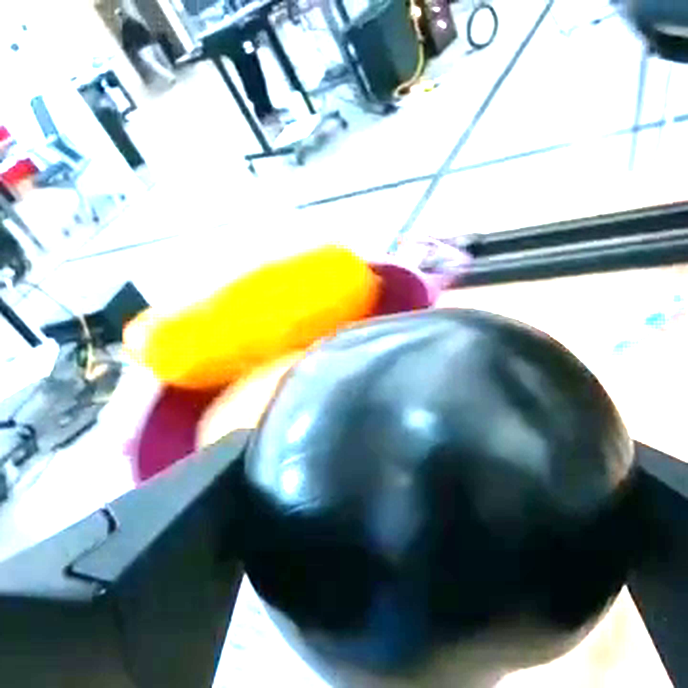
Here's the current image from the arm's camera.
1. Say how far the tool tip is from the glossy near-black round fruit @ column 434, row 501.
The gap is 36 millimetres.
